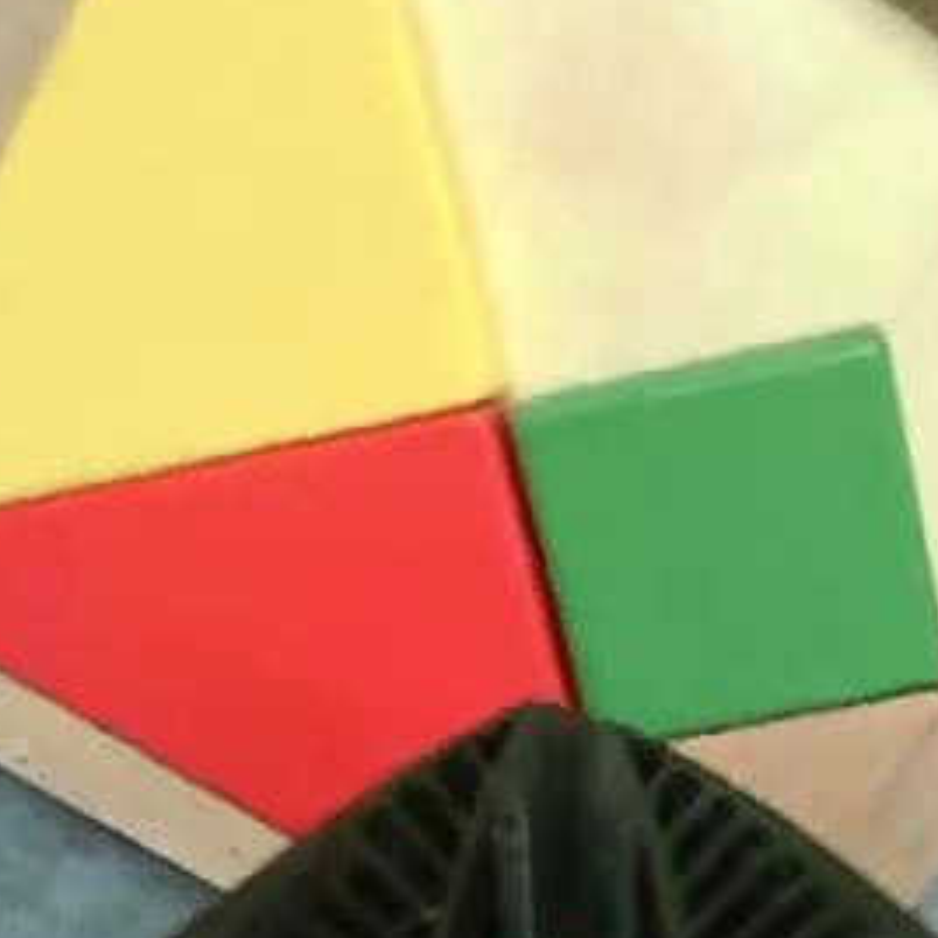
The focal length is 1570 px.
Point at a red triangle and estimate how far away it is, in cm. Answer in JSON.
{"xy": [299, 614], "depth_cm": 15.2}
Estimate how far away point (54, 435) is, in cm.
14.7
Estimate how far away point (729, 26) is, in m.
0.14
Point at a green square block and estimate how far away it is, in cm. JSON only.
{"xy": [726, 505], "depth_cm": 14.7}
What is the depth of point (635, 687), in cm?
15.2
